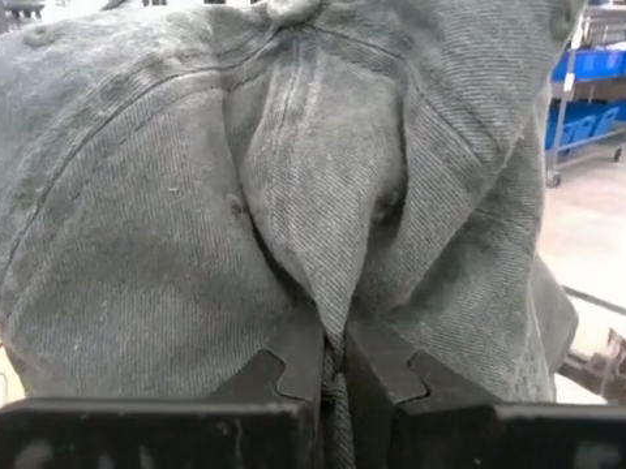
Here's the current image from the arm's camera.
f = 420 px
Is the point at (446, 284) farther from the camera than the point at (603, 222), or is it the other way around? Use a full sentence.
Measured from the camera, the farther of the point at (446, 284) and the point at (603, 222) is the point at (603, 222).
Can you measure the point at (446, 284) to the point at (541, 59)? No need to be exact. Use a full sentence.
The 3D distance between the point at (446, 284) and the point at (541, 59) comes to 57 mm.
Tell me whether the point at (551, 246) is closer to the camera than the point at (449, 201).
no
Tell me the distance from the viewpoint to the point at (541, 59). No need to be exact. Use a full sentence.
By my estimate, the point at (541, 59) is 101 mm from the camera.
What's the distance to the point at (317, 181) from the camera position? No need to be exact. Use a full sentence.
Measured from the camera, the point at (317, 181) is 95 mm away.
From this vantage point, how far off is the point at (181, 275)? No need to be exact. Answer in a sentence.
The distance from the camera to the point at (181, 275) comes out to 96 mm.
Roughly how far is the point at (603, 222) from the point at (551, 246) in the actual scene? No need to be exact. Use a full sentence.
As the crow flies, the point at (603, 222) to the point at (551, 246) is 511 mm.
